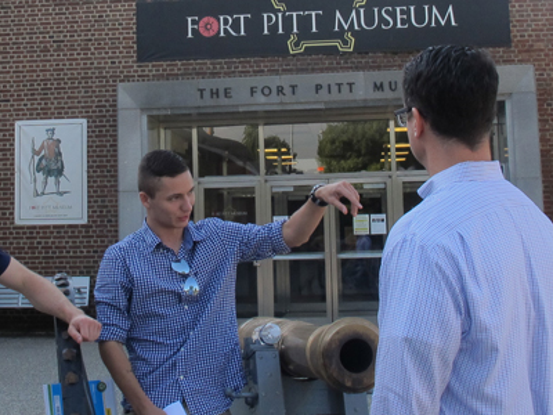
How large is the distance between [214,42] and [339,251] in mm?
4138

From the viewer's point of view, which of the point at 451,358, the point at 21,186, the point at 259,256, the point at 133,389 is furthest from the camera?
the point at 21,186

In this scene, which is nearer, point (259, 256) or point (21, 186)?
point (259, 256)

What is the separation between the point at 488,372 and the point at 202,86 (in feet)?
31.8

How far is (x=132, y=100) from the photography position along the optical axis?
34.5ft

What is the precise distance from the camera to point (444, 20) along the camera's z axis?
10657 mm

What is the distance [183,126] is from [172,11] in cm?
195

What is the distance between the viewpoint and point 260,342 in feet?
9.62

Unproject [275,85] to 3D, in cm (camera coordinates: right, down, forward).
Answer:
(-2, -201, 1058)

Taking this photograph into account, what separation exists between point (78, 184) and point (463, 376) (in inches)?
396

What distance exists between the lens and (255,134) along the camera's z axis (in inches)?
444

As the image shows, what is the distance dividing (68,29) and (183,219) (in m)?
9.27

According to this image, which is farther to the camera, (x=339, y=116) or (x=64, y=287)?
(x=339, y=116)

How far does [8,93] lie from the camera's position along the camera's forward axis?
10.8 metres

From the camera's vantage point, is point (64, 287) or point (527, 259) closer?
point (527, 259)

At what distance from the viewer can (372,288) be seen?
11.3 meters

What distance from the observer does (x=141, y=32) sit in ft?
35.4

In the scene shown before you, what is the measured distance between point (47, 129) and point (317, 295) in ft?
17.8

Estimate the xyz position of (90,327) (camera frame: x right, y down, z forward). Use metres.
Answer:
(-0.66, 0.43, 2.24)

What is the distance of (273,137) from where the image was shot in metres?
11.3

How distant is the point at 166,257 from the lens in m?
2.67

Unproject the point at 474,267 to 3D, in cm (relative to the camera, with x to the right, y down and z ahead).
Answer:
(40, 12, 132)

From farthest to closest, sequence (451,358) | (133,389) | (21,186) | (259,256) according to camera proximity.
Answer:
(21,186) > (259,256) > (133,389) > (451,358)
